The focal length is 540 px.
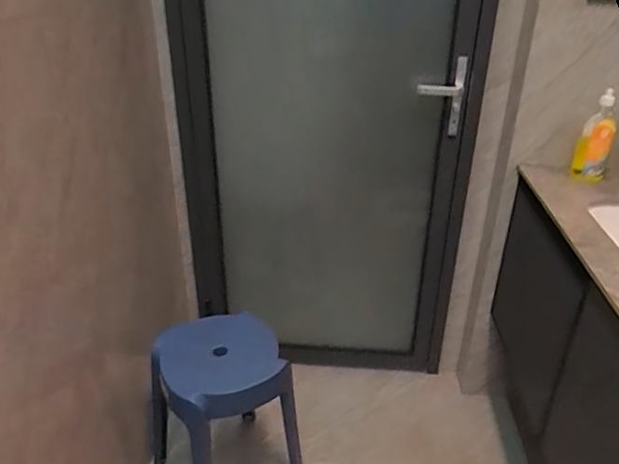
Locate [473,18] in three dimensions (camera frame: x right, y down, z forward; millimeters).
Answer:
(379, -493, 1225)

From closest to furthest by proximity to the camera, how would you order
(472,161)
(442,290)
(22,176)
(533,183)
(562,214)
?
(22,176) → (562,214) → (533,183) → (472,161) → (442,290)

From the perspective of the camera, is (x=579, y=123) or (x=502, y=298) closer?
(x=579, y=123)

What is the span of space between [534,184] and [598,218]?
161 millimetres

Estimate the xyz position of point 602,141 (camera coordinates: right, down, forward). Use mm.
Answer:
(674, -208, 1211)

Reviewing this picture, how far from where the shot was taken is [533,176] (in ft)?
4.184

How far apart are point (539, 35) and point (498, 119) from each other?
0.857ft

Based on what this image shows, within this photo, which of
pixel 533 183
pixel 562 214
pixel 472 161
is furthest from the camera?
pixel 472 161

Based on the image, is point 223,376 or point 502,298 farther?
point 502,298

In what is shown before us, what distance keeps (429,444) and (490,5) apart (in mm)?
1222

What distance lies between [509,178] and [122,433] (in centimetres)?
114.0

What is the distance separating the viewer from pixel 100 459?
118.1 cm

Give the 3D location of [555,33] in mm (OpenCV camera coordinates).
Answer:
(536, -431, 1151)

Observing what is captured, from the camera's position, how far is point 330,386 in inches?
70.25

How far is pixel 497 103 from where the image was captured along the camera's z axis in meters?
1.361

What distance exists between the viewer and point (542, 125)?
126.8 cm

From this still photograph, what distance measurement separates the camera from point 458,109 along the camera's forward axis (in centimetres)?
135.2

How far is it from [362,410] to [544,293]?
676 millimetres

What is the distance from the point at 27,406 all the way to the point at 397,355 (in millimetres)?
1204

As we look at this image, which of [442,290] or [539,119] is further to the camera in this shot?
[442,290]

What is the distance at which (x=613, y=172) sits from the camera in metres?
1.282

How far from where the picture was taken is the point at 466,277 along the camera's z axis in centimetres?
161.6

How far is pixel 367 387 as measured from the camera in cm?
179.5
